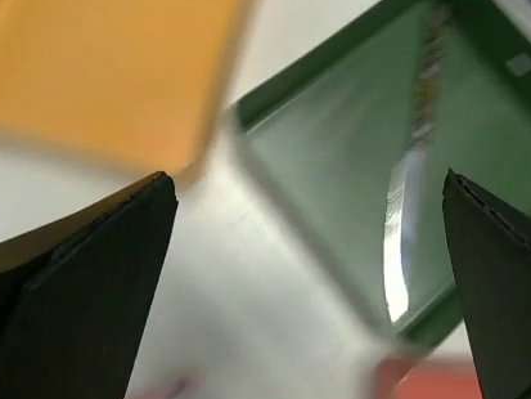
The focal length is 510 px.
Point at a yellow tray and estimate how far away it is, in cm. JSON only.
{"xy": [81, 19], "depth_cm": 36.3}
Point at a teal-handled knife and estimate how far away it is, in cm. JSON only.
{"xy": [404, 193], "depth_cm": 35.8}
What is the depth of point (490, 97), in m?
0.388
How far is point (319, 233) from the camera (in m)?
0.343
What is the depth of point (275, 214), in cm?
34.4
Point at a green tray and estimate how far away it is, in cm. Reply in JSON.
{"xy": [324, 126], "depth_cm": 36.4}
